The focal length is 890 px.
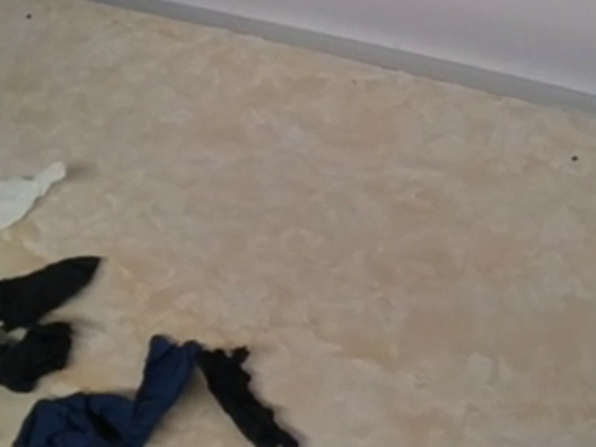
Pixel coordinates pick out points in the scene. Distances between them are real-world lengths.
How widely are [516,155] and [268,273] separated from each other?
17.3 centimetres

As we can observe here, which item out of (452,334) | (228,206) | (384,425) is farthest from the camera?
(228,206)

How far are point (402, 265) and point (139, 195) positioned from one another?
0.156 m

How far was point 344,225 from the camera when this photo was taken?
1.628ft

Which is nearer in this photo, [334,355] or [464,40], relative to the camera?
[334,355]

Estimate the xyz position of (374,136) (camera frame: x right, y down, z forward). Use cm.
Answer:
(4.7, -5.3, 53.9)

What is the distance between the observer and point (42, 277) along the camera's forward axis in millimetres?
459

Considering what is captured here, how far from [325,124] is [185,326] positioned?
0.165 meters

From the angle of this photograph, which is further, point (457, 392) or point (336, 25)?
point (336, 25)

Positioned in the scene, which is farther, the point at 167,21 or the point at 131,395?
the point at 167,21

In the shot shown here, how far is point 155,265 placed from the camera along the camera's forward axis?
1.566ft

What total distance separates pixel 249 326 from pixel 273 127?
0.472 ft

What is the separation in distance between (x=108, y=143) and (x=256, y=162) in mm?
92

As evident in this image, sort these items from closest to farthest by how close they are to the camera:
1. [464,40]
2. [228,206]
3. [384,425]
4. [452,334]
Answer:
1. [384,425]
2. [452,334]
3. [228,206]
4. [464,40]

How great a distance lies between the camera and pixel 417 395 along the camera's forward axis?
0.428 m

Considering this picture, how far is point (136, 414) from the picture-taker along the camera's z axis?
403 mm

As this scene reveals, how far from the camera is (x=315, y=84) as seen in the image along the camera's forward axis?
0.569 metres

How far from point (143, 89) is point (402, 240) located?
20.1 centimetres

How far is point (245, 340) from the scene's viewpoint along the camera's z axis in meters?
0.448

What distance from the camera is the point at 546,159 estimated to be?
0.528 metres

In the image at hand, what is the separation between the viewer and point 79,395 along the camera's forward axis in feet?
1.374

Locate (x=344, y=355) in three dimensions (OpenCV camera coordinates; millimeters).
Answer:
(24, 66, 443)

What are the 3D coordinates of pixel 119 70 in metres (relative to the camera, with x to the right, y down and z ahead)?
(-0.119, -0.102, 0.579)
